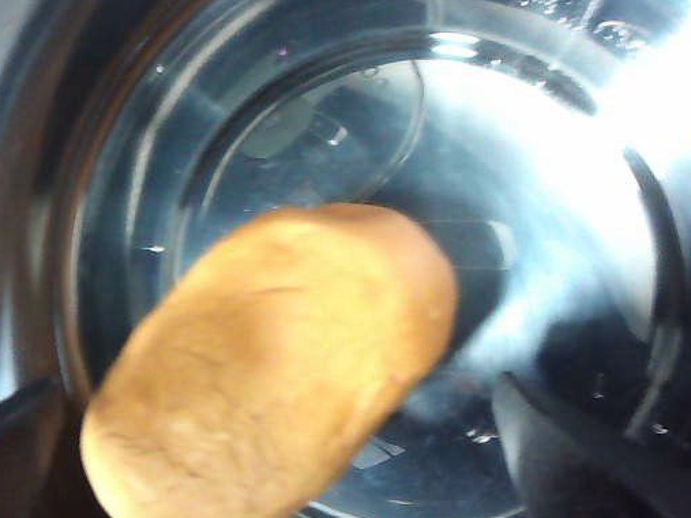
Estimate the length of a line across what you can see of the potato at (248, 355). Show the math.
Physical size ≈ 4.5 cm
Endpoints: (174, 289), (356, 453)
Size in the image = √((356 - 174)² + (453 - 289)²) = 245 px
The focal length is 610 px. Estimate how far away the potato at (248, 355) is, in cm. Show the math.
Depth = focal length × physical size / size in the image = 610 × 4.5 / 245 = 11.2 cm
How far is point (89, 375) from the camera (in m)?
0.171
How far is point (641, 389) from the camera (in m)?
0.143
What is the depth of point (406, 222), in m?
0.123
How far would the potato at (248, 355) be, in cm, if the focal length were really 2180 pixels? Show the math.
Depth = focal length × physical size / size in the image = 2180 × 4.5 / 245 = 40.0 cm
